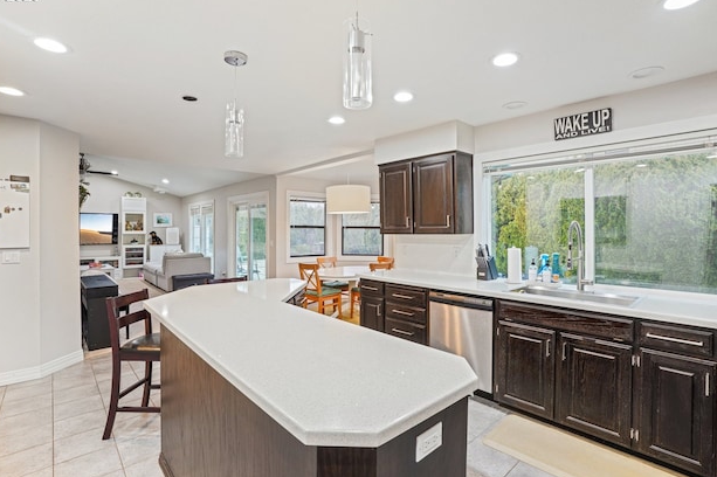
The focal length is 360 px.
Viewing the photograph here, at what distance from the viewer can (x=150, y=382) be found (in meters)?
2.73

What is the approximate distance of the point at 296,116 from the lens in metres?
3.36

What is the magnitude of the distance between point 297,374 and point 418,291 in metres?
2.35

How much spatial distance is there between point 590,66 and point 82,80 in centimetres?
344

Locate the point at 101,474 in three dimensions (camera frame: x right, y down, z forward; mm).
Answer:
(-1472, 1348, 2075)

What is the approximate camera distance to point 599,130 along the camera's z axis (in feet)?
9.27

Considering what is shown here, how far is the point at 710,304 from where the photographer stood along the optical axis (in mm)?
2315

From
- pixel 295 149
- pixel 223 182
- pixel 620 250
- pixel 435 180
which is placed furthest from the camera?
pixel 223 182

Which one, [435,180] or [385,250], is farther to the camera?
[385,250]

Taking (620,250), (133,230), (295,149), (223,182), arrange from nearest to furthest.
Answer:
(620,250) → (295,149) → (223,182) → (133,230)

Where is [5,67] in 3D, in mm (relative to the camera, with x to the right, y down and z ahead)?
(-2286, -1110, 2325)

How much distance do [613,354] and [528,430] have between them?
0.81 m

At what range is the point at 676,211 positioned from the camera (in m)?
2.58

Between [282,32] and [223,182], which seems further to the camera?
[223,182]

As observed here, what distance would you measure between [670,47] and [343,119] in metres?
2.41

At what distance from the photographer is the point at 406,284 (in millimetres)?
3436

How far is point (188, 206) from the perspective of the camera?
459 inches

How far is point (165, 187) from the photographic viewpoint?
10.9 m

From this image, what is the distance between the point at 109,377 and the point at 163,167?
5.64 m

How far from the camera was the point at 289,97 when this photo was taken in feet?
9.47

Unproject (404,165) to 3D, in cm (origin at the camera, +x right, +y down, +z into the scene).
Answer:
(49, -79, 383)

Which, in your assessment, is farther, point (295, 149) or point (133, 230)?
point (133, 230)

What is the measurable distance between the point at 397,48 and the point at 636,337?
2.25m
